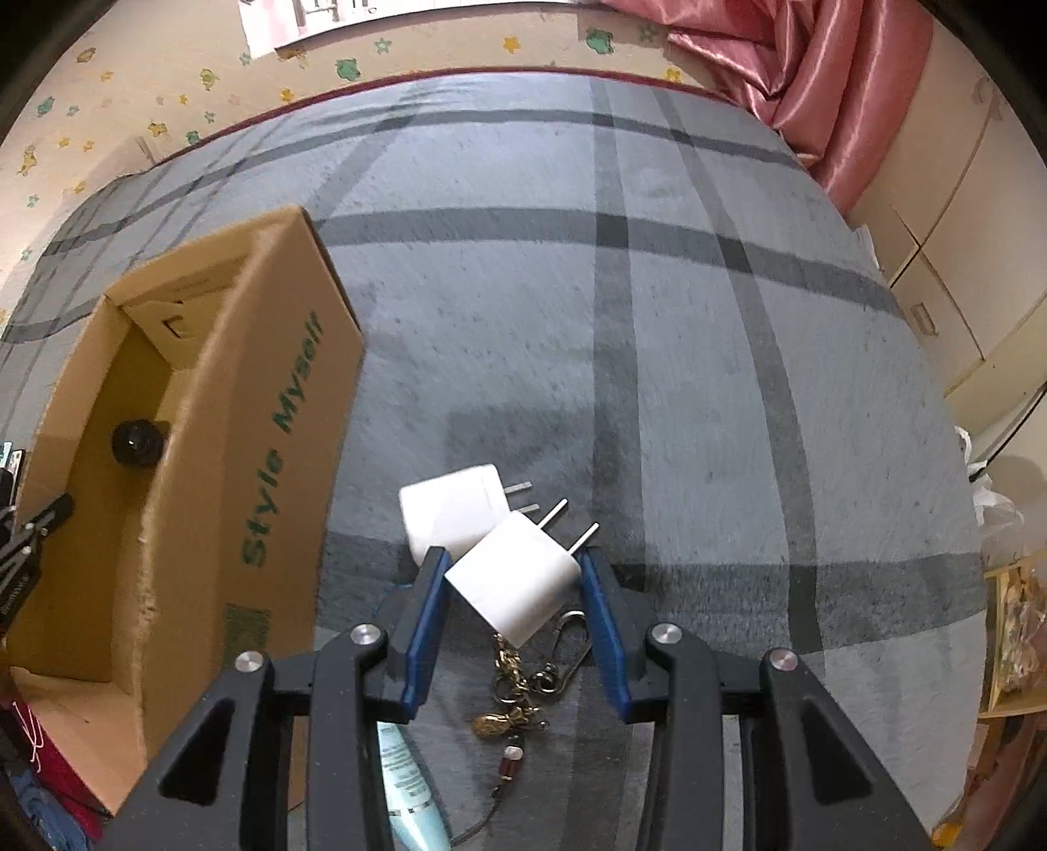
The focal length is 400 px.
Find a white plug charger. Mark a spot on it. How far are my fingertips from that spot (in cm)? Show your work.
Where the fingertips would meet: pixel (520, 565), depth ≈ 12.9 cm
White plug charger: pixel (517, 577), depth ≈ 10.3 cm
Forward = object depth - fingertip depth = 10.3 - 12.9 = -2.6 cm
Right of the fingertips ≈ -0.1 cm
Down from the fingertips ≈ -0.4 cm
Distance = √(forward² + right² + down²) = √((-2.6)² + (-0.1)² + (-0.4)²) = 2.6 cm
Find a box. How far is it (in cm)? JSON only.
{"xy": [187, 562], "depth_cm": 9.9}
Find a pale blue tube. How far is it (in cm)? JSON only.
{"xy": [398, 760], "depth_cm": 14.0}
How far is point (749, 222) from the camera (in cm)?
31.9
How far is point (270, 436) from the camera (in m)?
0.153
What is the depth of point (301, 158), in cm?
41.2
